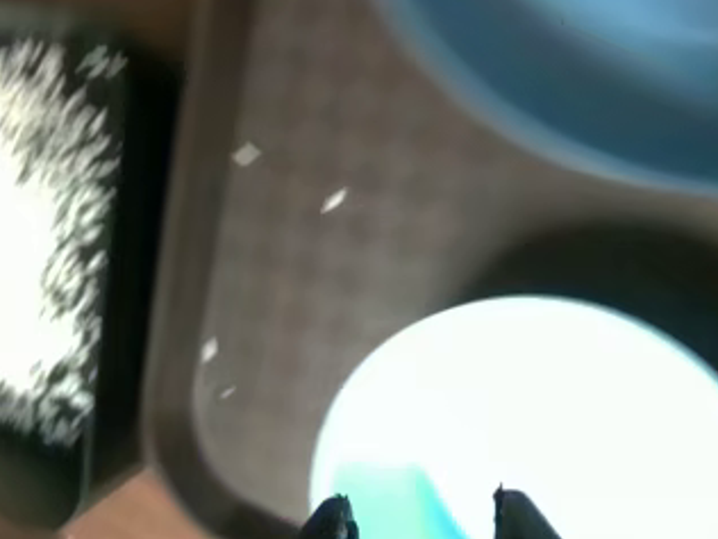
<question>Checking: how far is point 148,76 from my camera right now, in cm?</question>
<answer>27.2 centimeters</answer>
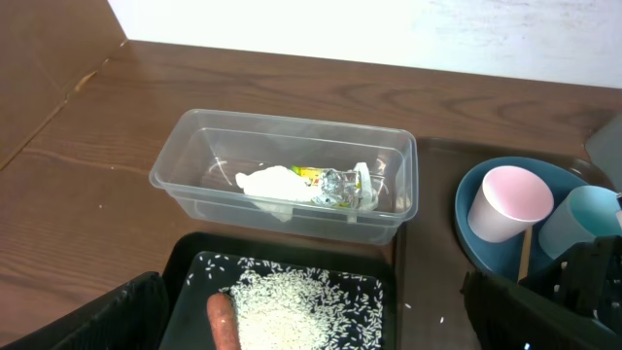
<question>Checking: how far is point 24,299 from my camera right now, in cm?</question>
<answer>39.1 centimeters</answer>
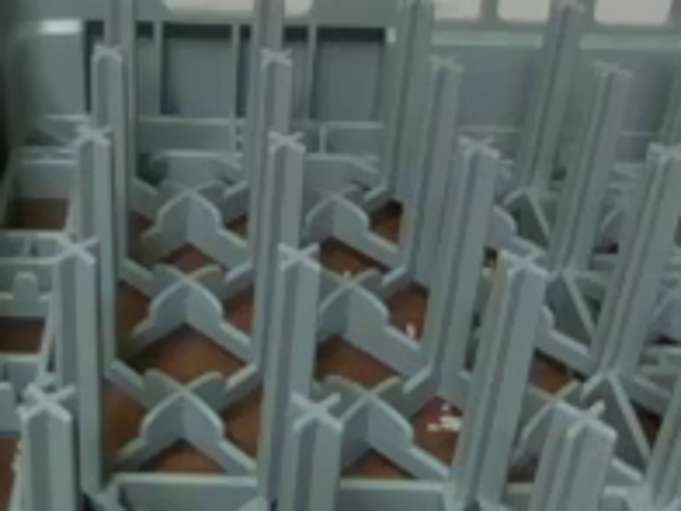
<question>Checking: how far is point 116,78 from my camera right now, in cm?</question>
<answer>39.3 centimeters</answer>
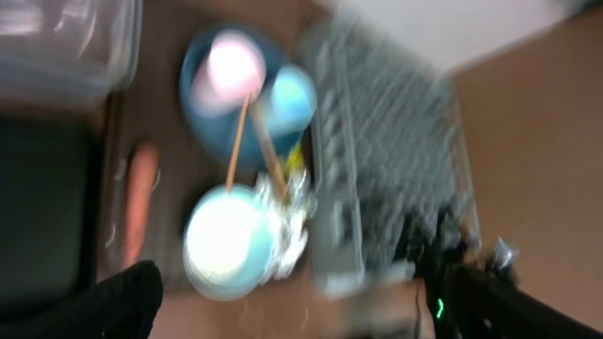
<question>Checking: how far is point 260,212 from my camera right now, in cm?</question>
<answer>41.5 centimeters</answer>
